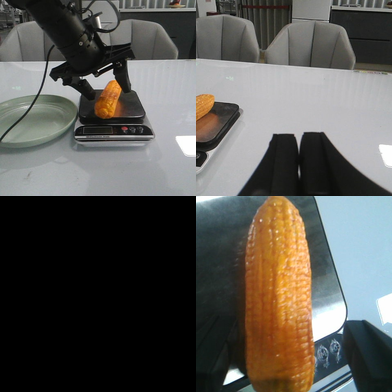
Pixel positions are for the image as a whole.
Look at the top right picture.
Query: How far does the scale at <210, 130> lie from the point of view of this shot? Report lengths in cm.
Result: I'd say 37.2 centimeters.
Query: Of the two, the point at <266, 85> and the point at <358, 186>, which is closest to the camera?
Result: That would be the point at <358, 186>.
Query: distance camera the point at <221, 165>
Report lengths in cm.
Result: It's roughly 34.9 centimeters from the lens.
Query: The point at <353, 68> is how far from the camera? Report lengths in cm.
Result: Roughly 102.8 centimeters from the viewpoint.
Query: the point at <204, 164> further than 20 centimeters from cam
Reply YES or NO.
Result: YES
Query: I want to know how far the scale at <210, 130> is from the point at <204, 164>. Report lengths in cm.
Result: Best guess: 7.1 centimeters.
